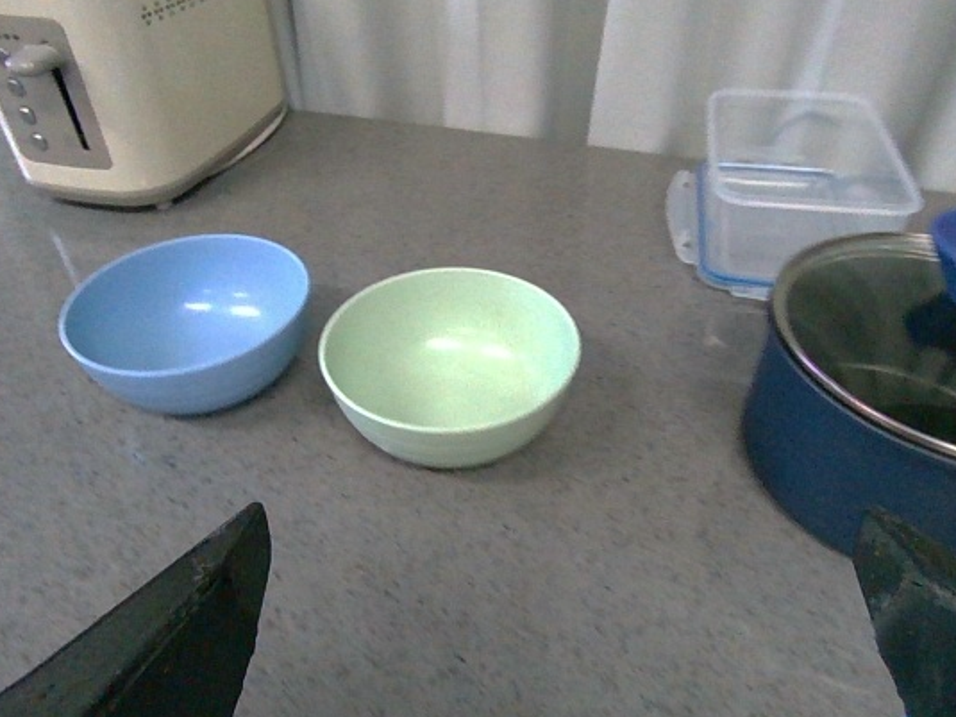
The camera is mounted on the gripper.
> Quick one: fingertip distance to the blue bowl at <186, 328>, in mm? Roughly is fine. Spell it out.
Three hundred ninety millimetres.
> How far left or right of the fingertips is the green bowl at <451, 363>, in mm? Roughly is fine. Spell it out.
Thirty-two millimetres to the left.
> Project the fingertip-to-green bowl at <451, 363> vector onto the approach axis: how long is it, in mm? Roughly is fine. Spell it out.
Two hundred eighty-three millimetres.
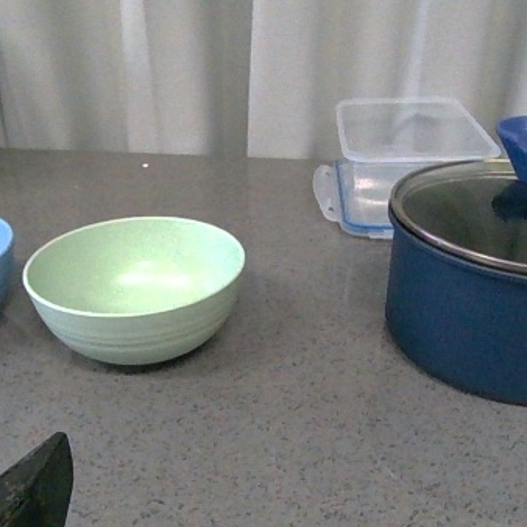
> Quick one: fingertip distance to the green bowl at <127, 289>, in mm? Roughly is fine. Spell it out.
Three hundred forty-one millimetres.
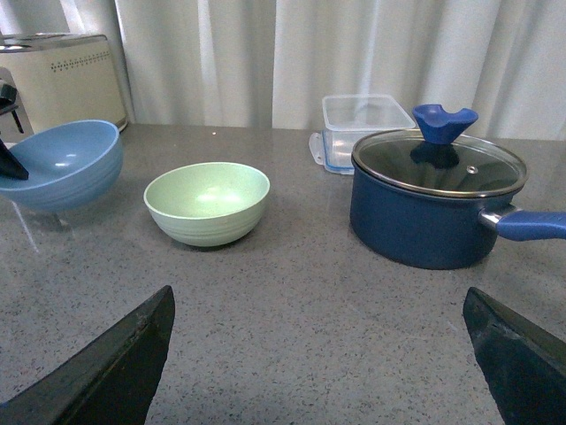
> Quick one: fingertip distance to the blue bowl at <73, 159>, in mm? Roughly is fine. Spell it out.
Four hundred forty-five millimetres.
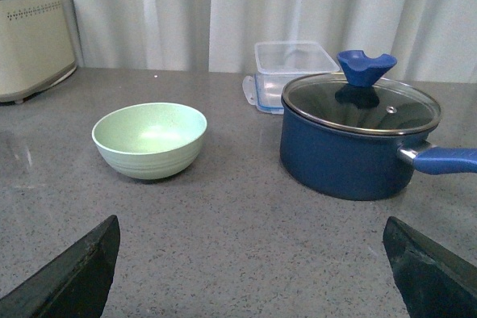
> Quick one: fingertip distance to the green bowl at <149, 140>, in mm? Roughly is fine. Spell it out.
Three hundred forty-two millimetres.
